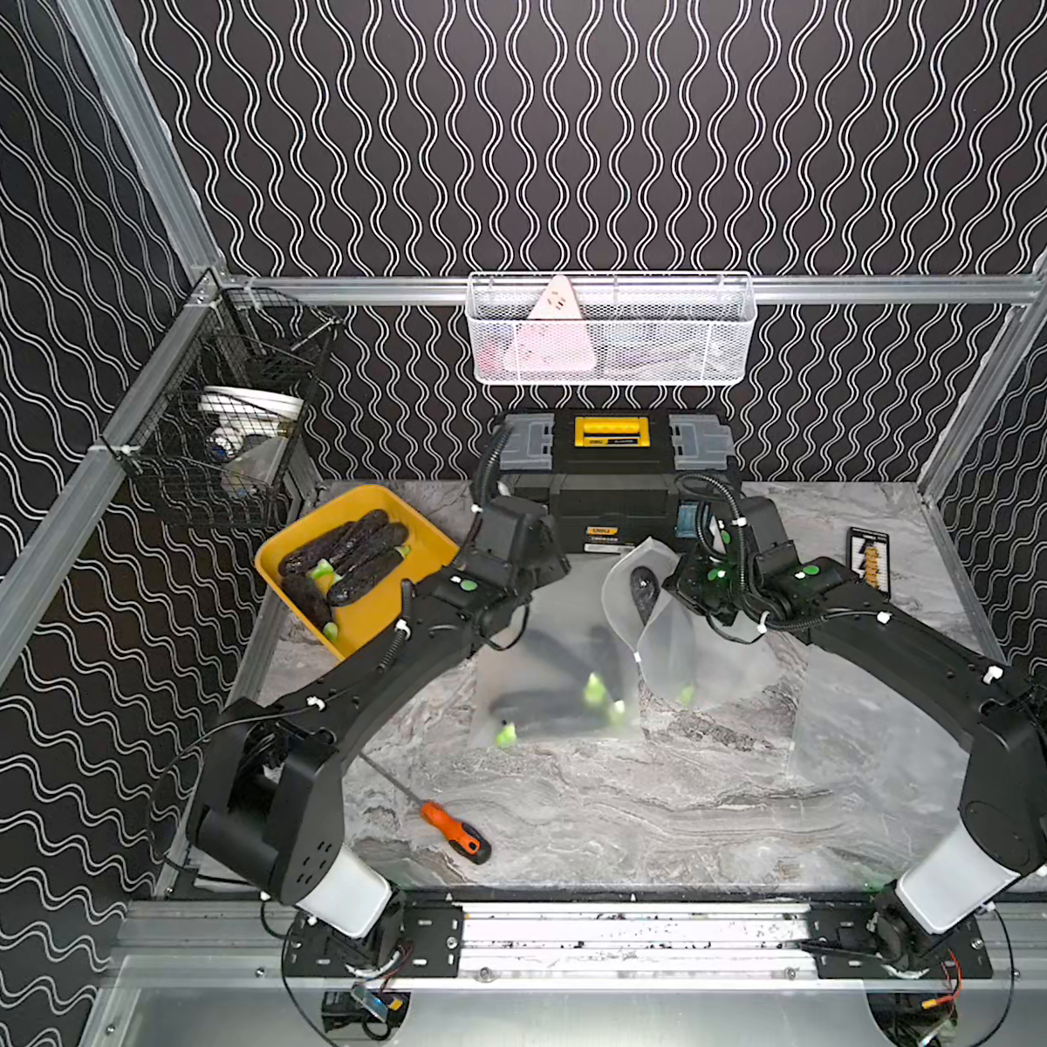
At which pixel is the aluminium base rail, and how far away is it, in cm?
(163, 945), 77.3 cm
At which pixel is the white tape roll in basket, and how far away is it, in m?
(236, 411), 0.805 m
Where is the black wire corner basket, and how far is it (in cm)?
(219, 425), 88.5 cm
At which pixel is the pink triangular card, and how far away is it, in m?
(555, 338), 0.883 m
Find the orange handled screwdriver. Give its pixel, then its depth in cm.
(463, 838), 81.0 cm
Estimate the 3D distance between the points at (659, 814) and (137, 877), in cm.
65.3
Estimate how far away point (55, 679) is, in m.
0.67
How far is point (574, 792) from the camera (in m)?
0.87
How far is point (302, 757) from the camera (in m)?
0.44
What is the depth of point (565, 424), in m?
1.07
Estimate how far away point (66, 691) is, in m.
0.69
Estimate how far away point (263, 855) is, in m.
0.45
